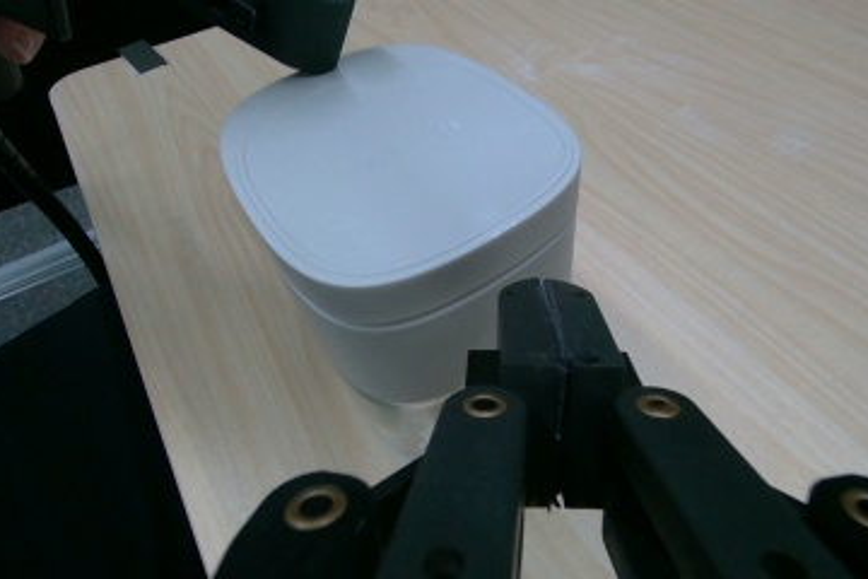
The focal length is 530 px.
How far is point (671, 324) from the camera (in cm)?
22.6
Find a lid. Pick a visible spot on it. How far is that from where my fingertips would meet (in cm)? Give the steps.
Where the fingertips would meet: pixel (537, 319), depth ~ 11.2 cm
Lid: pixel (401, 162), depth ~ 12.0 cm
Forward = object depth - fingertip depth = 12.0 - 11.2 = 0.8 cm
Right of the fingertips ~ -3.0 cm
Down from the fingertips ~ -3.5 cm
Total distance = sqrt(forward**2 + right**2 + down**2) = sqrt(0.8**2 + (-3.0)**2 + (-3.5)**2) = 4.7 cm
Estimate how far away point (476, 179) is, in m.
0.115
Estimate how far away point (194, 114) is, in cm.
33.8
